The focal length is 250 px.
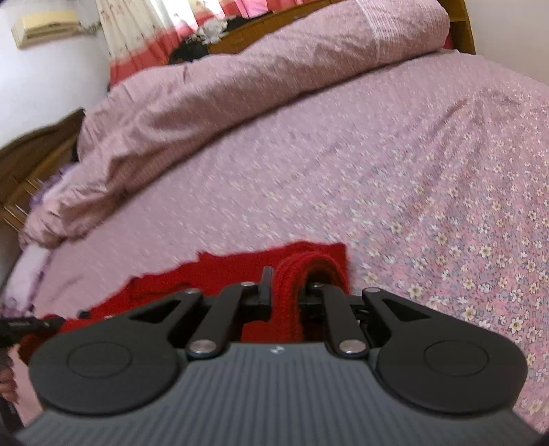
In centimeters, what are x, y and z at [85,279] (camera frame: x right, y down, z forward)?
(-42.5, 15.0, 42.9)

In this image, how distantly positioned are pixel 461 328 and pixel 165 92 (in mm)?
1182

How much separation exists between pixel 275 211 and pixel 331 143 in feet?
0.470

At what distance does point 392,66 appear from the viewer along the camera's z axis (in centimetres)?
50.7

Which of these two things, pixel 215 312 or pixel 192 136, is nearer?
pixel 215 312

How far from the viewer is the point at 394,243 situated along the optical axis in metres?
0.206

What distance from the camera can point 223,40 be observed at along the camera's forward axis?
1792 mm

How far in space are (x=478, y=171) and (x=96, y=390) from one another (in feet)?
1.028

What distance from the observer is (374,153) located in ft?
1.007

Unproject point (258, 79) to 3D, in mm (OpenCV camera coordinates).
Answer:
(-44, -294, 518)

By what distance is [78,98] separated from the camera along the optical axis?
1.585 metres

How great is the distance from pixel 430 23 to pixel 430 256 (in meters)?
0.646

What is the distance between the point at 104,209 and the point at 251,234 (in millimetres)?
577

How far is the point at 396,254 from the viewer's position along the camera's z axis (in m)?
0.197

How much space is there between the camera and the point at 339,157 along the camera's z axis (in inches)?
13.19

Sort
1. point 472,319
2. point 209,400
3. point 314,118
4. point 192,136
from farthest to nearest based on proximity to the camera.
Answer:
point 192,136
point 314,118
point 472,319
point 209,400

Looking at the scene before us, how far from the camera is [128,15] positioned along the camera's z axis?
1661 millimetres

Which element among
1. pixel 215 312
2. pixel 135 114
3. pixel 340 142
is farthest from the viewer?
pixel 135 114

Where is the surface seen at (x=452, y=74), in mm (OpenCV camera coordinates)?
(355, -278, 374)

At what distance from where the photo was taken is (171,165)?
24.37 inches

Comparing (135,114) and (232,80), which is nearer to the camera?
(232,80)

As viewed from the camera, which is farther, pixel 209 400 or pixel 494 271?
pixel 494 271

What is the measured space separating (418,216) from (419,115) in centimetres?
20.4
